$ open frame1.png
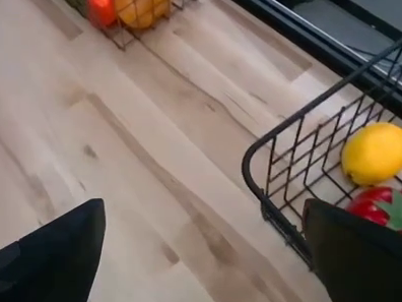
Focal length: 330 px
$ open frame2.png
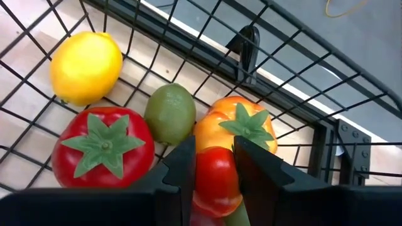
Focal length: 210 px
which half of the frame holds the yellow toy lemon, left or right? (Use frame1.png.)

Right

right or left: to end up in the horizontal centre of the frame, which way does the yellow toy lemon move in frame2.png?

Right

